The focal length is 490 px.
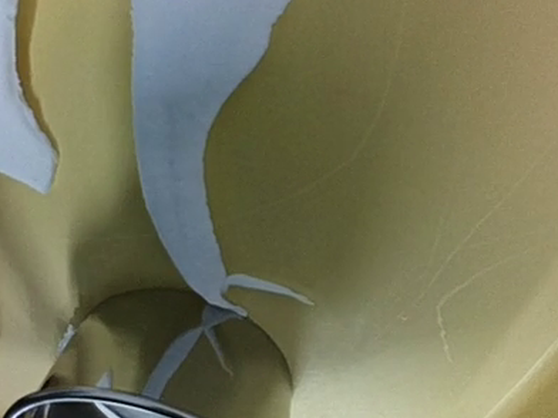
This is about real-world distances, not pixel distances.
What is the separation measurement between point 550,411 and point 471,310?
36 mm

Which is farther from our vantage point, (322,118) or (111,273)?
(111,273)

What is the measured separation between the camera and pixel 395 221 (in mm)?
86

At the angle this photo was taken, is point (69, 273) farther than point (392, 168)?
Yes

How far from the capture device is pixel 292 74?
0.253 feet

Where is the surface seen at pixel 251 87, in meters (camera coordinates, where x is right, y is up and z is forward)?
(-0.005, 0.020, 0.079)

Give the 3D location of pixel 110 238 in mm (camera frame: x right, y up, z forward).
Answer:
(-35, -6, 99)

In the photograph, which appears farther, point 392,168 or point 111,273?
point 111,273

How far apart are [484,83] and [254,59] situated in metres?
0.037

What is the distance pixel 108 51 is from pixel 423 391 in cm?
9.8

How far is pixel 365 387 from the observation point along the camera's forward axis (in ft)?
0.352

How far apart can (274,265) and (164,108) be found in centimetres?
3.7

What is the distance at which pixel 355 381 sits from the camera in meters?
0.107

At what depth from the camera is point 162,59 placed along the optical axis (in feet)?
0.242

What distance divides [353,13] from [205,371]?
0.066 m

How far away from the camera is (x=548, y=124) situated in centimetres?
7.3

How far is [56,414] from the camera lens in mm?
99

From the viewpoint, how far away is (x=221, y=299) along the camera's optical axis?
0.101 metres

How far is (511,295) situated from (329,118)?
51 millimetres

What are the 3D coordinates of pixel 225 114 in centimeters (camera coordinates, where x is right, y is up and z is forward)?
(-0.9, 1.6, 8.2)

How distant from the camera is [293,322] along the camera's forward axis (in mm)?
101
